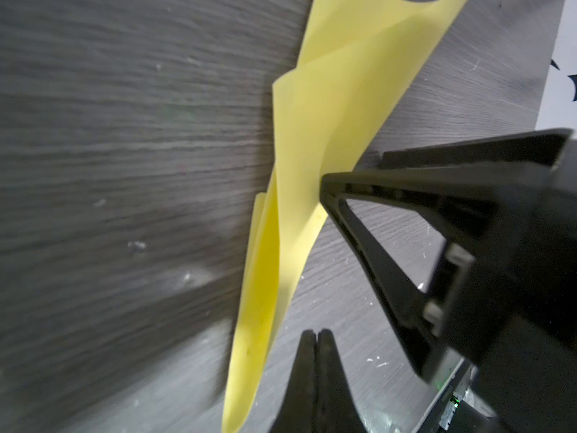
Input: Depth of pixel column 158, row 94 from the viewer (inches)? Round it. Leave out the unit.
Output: 3
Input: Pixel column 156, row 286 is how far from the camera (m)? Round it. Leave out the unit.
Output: 0.08
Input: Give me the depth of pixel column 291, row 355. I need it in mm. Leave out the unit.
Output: 132
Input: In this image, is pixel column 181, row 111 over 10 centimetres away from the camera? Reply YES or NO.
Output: NO
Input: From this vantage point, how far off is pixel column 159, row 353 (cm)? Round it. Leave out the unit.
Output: 9
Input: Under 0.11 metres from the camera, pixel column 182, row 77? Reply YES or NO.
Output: YES
